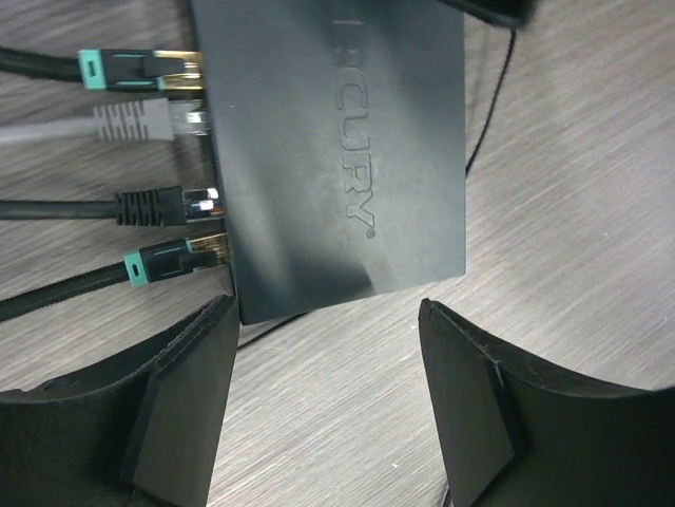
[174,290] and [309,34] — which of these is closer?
[309,34]

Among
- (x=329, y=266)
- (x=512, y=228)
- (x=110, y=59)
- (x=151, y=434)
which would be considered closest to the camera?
(x=151, y=434)

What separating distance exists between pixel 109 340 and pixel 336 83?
0.131 meters

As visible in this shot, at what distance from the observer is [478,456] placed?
0.091m

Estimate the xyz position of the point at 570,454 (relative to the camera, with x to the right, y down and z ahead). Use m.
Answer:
(0.033, 0.028, 0.058)

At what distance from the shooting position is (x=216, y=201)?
14.6cm

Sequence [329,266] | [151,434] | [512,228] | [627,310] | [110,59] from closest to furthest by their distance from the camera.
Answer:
[151,434] < [110,59] < [329,266] < [512,228] < [627,310]

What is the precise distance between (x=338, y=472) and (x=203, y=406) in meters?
0.142

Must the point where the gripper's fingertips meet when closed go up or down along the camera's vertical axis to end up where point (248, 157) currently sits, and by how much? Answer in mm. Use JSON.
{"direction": "up", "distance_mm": 52}

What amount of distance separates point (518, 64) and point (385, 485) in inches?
9.36

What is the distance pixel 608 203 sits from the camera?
0.254m

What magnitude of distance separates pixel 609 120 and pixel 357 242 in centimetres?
18.1

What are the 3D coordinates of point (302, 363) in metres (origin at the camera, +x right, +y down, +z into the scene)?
(-0.017, 0.051, 0.197)

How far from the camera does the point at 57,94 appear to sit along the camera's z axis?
0.136m

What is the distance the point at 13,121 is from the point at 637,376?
405 millimetres

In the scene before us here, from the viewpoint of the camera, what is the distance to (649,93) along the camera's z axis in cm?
24.5

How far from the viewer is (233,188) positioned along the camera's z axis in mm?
143

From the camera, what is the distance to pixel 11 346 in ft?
0.485

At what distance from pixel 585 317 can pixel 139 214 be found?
27.2 cm

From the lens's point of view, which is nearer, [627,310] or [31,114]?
[31,114]

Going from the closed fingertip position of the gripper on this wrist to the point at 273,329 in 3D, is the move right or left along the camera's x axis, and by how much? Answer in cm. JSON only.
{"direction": "left", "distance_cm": 2.6}

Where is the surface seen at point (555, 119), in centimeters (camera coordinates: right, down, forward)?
(11.7, -7.3, 22.1)

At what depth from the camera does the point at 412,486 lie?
0.246 meters

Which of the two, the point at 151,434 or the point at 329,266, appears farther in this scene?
the point at 329,266

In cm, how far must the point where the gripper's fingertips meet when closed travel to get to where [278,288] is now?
2.1

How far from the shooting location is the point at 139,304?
0.162 m

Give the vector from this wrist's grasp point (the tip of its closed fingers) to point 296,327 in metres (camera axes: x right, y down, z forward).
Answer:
(-0.016, 0.015, 0.041)
